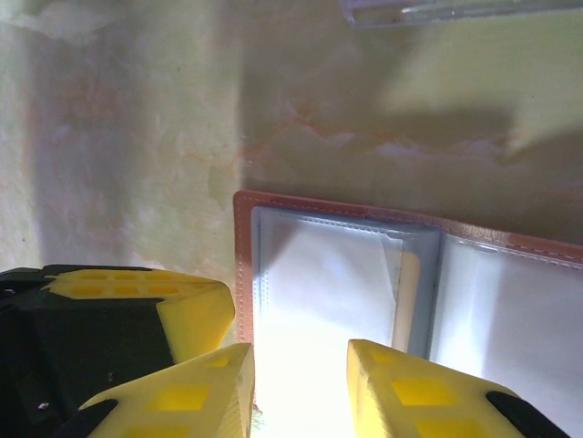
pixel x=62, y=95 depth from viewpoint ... 0.23m.
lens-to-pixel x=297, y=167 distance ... 0.13m.
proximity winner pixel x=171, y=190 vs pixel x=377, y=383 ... Pixel x=377, y=383.
